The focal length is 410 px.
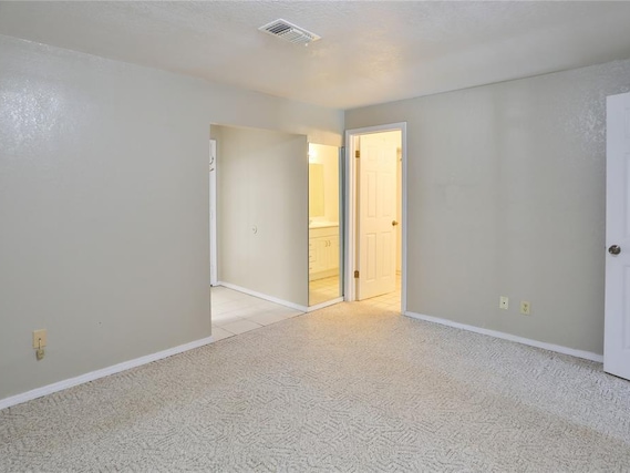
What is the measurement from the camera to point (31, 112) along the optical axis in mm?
2575

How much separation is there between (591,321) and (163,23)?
3.61 meters

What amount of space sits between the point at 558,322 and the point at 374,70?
2505mm

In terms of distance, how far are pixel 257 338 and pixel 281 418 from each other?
1.39m

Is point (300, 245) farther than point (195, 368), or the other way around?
point (300, 245)

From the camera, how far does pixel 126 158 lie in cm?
301

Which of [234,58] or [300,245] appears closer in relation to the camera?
[234,58]

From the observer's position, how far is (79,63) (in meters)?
2.76

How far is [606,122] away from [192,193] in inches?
125

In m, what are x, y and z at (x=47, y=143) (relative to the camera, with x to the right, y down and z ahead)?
(-1.70, -0.59, 2.64)

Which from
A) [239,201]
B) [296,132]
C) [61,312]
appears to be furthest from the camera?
[239,201]

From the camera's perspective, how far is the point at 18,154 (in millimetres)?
2537

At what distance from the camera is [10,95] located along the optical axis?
2.49 m

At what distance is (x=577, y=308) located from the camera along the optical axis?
126 inches

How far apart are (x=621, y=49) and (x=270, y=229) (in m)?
3.59

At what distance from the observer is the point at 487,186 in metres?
3.65

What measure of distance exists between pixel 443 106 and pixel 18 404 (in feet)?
13.2

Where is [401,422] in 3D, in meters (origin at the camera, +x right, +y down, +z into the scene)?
(0.48, 1.04, 2.28)

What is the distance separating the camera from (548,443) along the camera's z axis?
207 centimetres

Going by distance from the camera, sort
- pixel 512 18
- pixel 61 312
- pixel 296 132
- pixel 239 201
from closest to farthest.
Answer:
1. pixel 512 18
2. pixel 61 312
3. pixel 296 132
4. pixel 239 201

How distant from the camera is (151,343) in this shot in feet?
10.5

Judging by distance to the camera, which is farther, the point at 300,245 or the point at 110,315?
the point at 300,245

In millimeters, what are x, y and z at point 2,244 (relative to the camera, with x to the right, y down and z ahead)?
(-1869, 46, 2499)
